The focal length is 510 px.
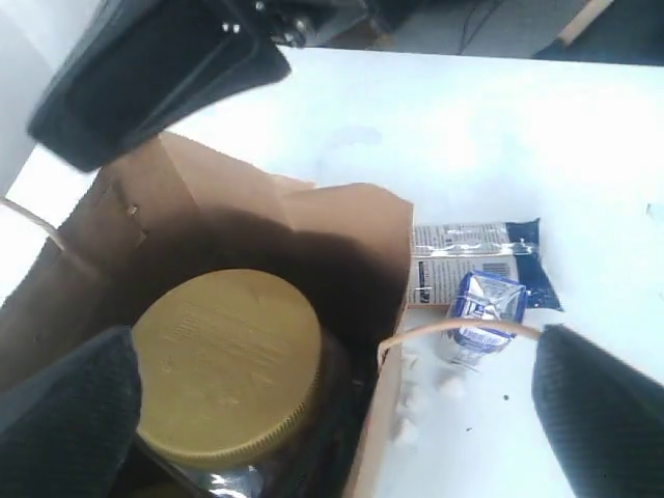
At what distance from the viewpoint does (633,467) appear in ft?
0.28

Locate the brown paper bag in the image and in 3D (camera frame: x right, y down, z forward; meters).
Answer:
[353,222], at (0.012, -0.002, 0.255)

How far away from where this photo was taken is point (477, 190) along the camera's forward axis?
55.4 centimetres

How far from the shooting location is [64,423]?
0.293 ft

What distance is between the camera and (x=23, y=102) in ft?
2.29

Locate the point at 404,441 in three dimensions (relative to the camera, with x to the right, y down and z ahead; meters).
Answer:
(0.062, 0.180, 0.430)

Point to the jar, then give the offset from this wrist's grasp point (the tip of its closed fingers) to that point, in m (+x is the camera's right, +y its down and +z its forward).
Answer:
(223, 358), offset (-0.048, 0.026, 0.106)

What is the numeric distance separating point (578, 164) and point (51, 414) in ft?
1.89

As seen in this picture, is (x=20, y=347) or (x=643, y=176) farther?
(x=643, y=176)

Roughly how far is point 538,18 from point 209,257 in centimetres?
175.3

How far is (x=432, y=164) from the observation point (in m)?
0.58

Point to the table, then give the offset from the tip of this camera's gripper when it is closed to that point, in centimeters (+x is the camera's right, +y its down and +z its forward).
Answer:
[497, 135], offset (19.1, -13.7, 47.2)

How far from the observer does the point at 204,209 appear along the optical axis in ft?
1.02

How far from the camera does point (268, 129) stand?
635 mm

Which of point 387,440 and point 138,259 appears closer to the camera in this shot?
point 138,259

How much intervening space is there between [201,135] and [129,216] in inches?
15.28

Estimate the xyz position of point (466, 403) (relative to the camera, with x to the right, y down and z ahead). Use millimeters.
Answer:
(117, 151, 440)

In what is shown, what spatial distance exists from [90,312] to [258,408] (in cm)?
11.3

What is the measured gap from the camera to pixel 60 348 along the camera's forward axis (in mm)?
251

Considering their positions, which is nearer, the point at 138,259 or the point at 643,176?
the point at 138,259
